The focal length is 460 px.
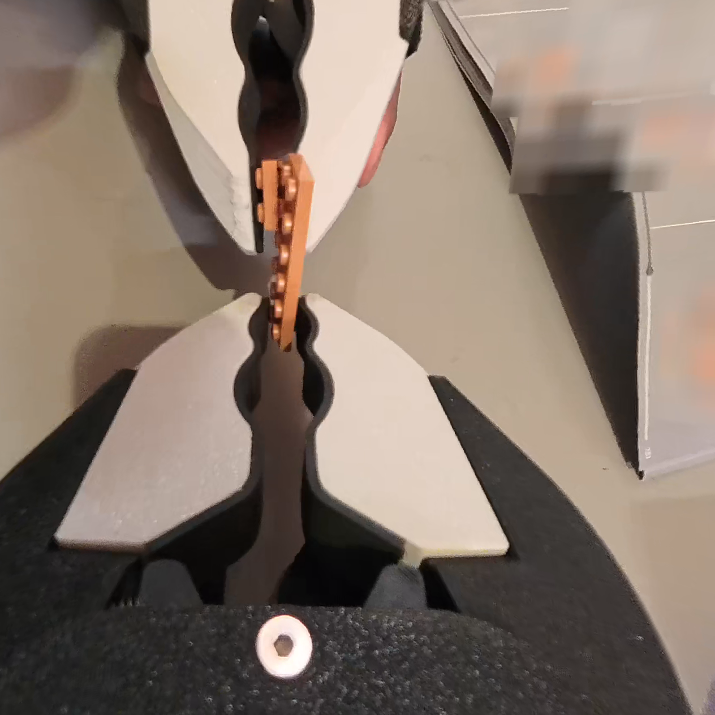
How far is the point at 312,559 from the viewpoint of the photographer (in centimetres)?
16.0

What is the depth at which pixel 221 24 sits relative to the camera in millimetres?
102

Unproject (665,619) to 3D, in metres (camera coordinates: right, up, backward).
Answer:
(0.109, -0.095, -0.196)

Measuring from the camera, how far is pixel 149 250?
0.17 meters

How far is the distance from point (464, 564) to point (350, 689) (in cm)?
2.4

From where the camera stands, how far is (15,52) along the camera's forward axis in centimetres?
16.8

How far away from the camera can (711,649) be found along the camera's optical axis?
19.9cm

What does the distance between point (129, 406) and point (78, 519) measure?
0.078 ft

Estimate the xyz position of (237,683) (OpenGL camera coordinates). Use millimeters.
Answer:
(-13, -33, -48)

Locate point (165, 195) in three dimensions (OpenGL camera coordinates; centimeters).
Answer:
(-8.1, 6.8, -17.5)

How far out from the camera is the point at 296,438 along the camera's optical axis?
168mm

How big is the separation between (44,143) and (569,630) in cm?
22.0

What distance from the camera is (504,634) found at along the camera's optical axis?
6.1cm

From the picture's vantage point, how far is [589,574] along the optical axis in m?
0.07

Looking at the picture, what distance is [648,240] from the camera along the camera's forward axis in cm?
18.5
